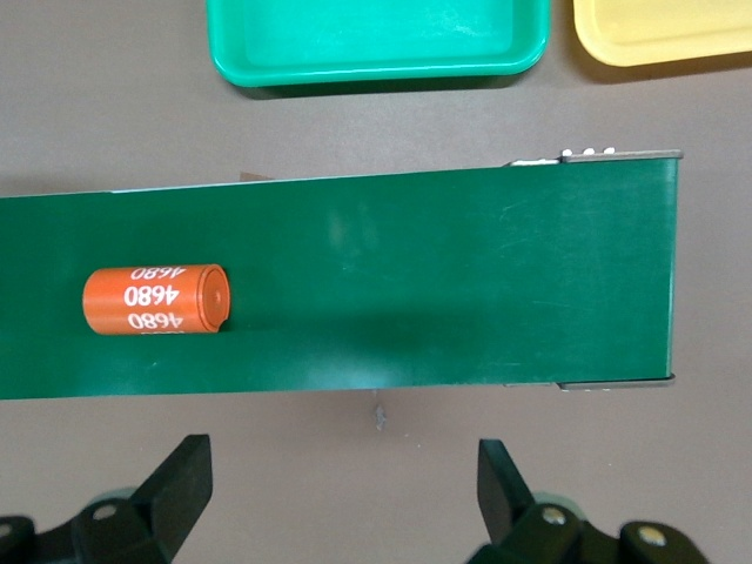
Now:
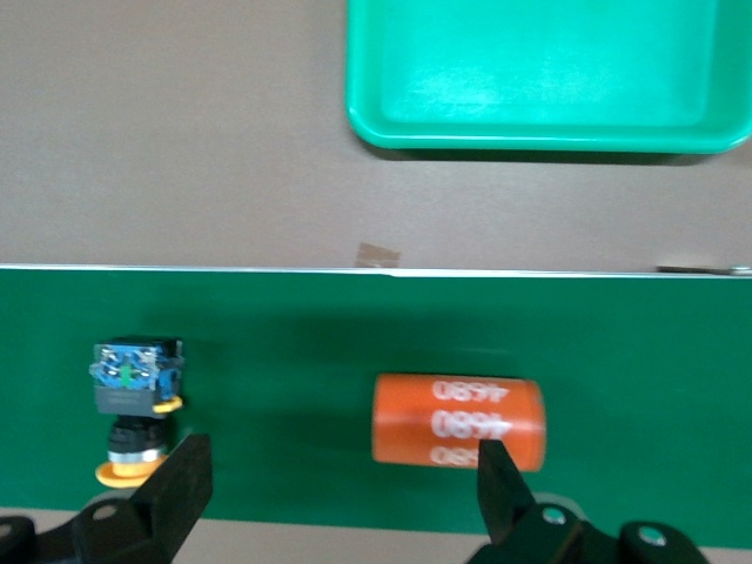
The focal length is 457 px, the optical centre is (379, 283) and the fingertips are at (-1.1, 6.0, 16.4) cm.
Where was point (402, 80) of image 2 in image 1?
[262, 29]
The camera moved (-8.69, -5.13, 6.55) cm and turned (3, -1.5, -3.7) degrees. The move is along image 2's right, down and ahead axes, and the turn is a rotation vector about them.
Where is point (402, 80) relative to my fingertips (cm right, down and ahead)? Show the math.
In image 1: (262, 29)
Lens distortion: small
With the camera's turn undone = (262, 29) rotated by (-3, 1.5, 3.7) degrees = (293, 54)
Shift in x = 293 − 402 = -109 px
Pixels from centre = 293 − 379 = -86 px
Depth = (focal length × move right − pixels from centre × move ahead) / shift = (457 × (-8.69) − (-86) × 6.55) / (-109) = (-3971.33 − (-563.3)) / (-109) = -3408.03 / (-109) = 31.3 cm
Right of the camera ≈ 1.6 cm
Down from the camera ≈ -14.1 cm
Offset = (right, down, depth) − fingertips = (1.6, -14.1, 31.3) − (-1.1, 6.0, 16.4) = (2.7, -20.1, 14.9) cm
Is that point where the fingertips would close? no
